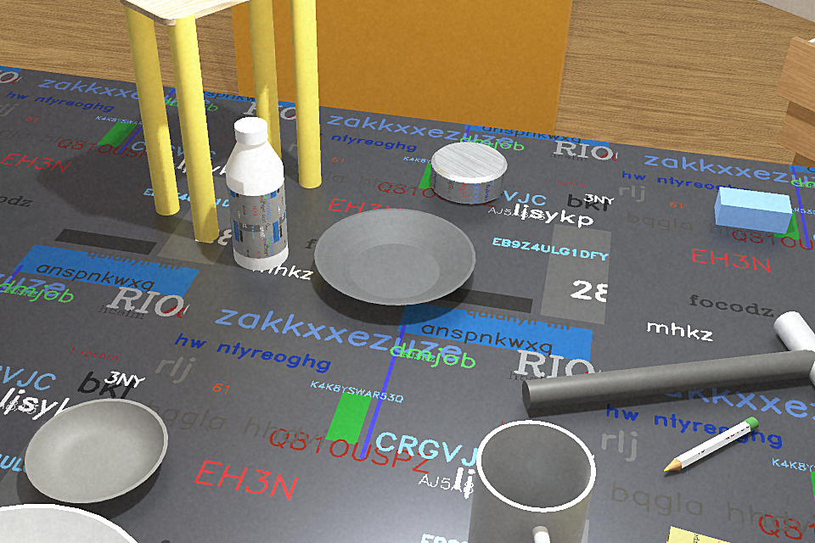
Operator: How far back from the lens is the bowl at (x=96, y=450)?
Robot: around 78.4 cm
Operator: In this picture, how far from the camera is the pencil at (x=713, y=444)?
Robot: around 79.9 cm
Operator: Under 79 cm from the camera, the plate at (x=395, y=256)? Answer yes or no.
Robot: no
